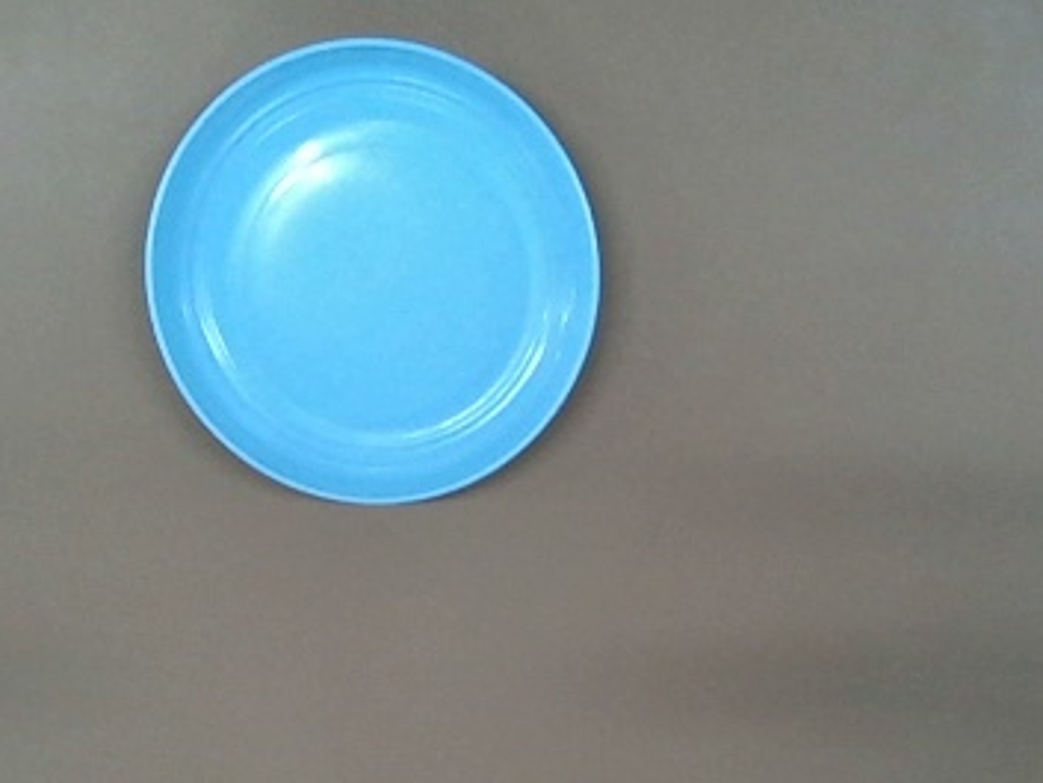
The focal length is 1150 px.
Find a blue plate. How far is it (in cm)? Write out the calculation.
Position in the image: (373, 246)
Edges: (210, 108), (536, 434)
Size in pixels = √((536 − 210)² + (434 − 108)²) = 461 px
True size ≈ 19.9 cm
Distance from the camera = focal length × true size / size in pixels = 1150 × 19.9 / 461 = 49.6 cm
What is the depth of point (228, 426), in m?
0.523
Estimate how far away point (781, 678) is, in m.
0.568
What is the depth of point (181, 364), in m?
0.515
